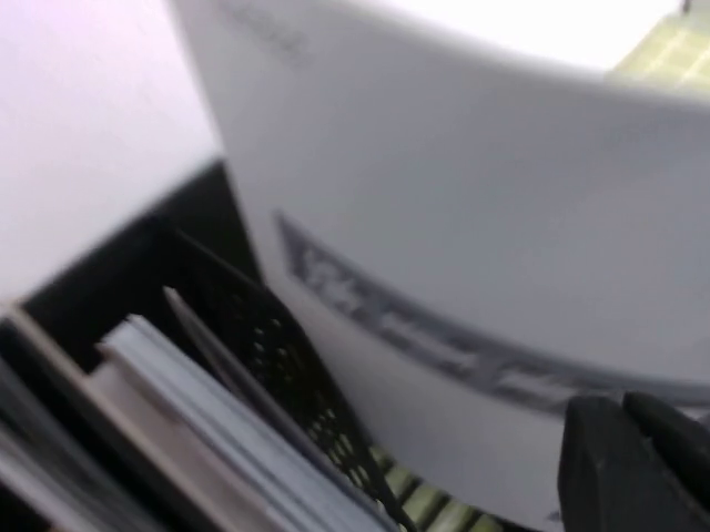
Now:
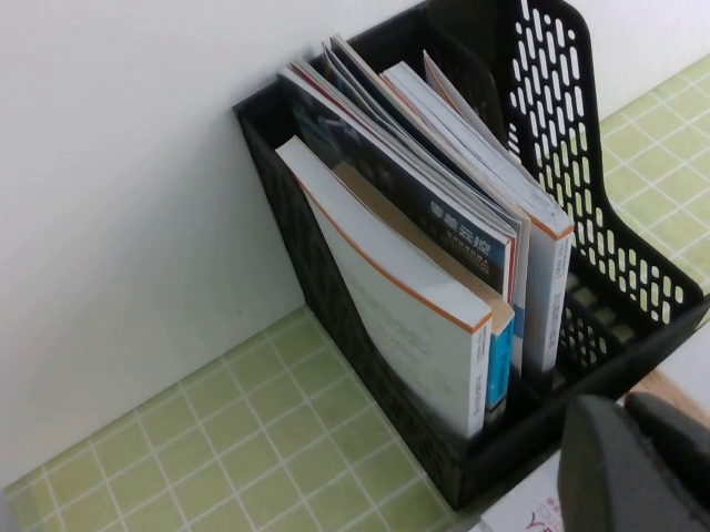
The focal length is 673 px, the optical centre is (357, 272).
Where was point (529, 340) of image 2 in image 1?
out of view
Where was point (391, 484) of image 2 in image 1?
out of view
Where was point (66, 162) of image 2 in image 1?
out of view
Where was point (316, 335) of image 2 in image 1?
out of view
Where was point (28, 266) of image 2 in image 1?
out of view
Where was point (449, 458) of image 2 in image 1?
out of view
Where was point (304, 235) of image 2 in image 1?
out of view
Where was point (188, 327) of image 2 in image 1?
out of view
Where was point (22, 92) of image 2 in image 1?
out of view
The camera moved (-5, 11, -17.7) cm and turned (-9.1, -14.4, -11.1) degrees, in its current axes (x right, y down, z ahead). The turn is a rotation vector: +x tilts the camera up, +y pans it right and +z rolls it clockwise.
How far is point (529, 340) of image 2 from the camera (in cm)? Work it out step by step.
In image 1: out of view, so can't triangulate
Depth by eye ~ 50.9 cm
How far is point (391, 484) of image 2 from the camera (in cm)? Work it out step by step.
In image 1: out of view, so can't triangulate
Depth by eye ~ 60.4 cm
